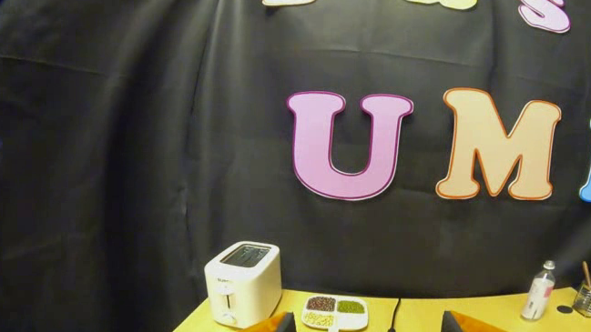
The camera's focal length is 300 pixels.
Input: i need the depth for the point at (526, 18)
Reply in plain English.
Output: Measured from the camera, the point at (526, 18) is 52.2 centimeters away.
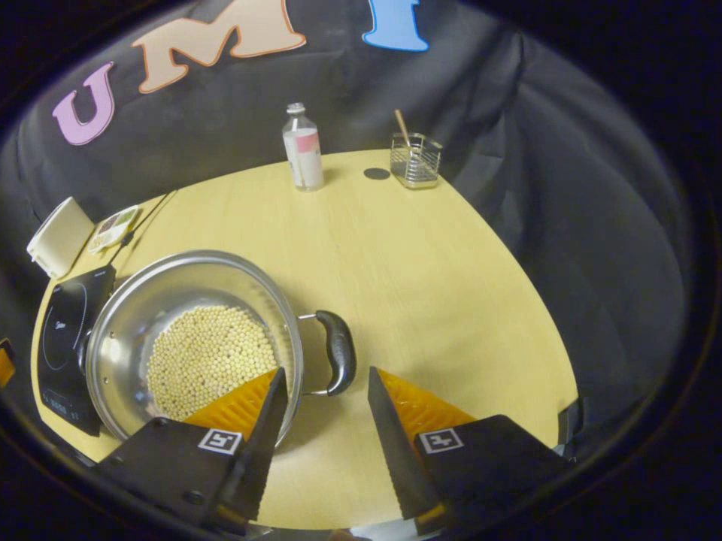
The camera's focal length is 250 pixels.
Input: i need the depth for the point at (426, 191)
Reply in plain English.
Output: Measured from the camera, the point at (426, 191) is 44.0 centimeters away.
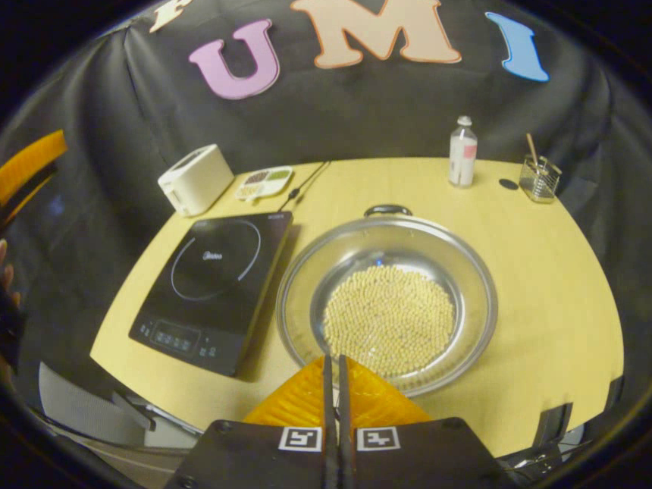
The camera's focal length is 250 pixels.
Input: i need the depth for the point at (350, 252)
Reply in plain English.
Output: Measured from the camera, the point at (350, 252) is 36.7 centimeters away.
